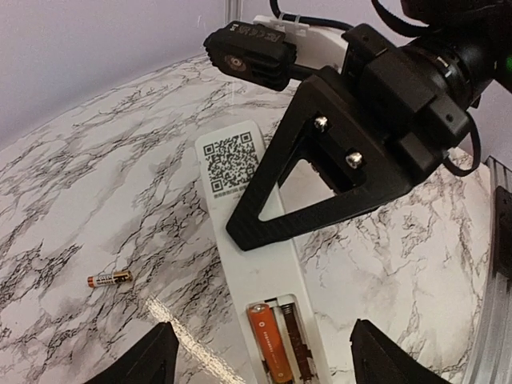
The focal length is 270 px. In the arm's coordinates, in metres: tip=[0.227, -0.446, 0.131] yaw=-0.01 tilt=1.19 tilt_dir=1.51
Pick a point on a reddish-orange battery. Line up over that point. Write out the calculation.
Reddish-orange battery: pixel (262, 319)
Spot straight below the gripper: (257, 351)
Error right in the image ≈ 0.001 m
Error up in the image ≈ 0.013 m
Image right, in the arm's axes = (cos(yaw), sin(yaw)) = (cos(-0.01), sin(-0.01)) = (1.000, -0.010)
Image up, in the arm's axes = (-sin(yaw), cos(yaw)) = (0.010, 1.000)
Move = error right × image right + error up × image up = 0.001 × (1.000, -0.010) + 0.013 × (0.010, 1.000) = (0.001, 0.013) m
New position = tip + move = (0.227, -0.446) + (0.001, 0.013) = (0.228, -0.433) m
Distance to move = √(0.001² + 0.013²) = 0.013 m
Lined up before moving (within 0.02 m)? 0.013 < 0.02, so yes
